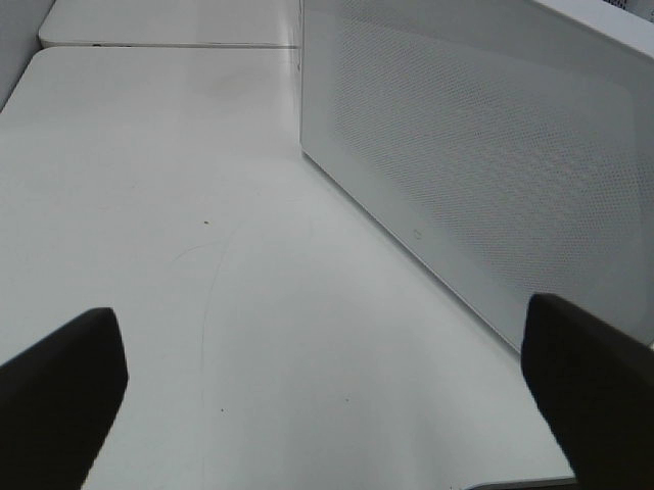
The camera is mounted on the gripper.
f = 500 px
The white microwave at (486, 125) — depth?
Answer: 323 millimeters
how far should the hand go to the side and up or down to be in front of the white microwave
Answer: right: 106 millimeters, up: 16 millimeters
